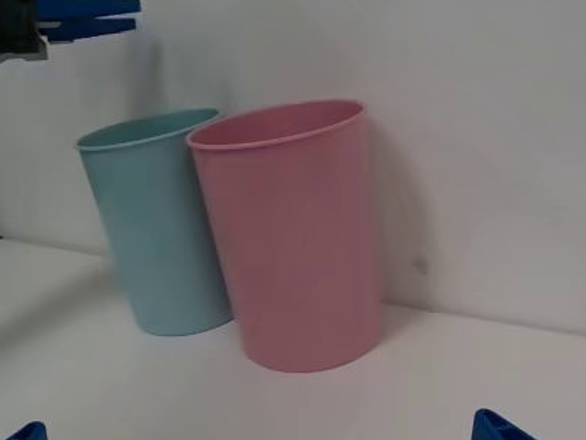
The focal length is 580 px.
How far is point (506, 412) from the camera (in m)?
0.446
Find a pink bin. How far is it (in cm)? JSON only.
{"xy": [293, 218], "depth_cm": 46.4}
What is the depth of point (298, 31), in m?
0.562
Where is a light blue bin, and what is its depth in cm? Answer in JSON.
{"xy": [146, 189], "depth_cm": 56.0}
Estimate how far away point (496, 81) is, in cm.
47.3
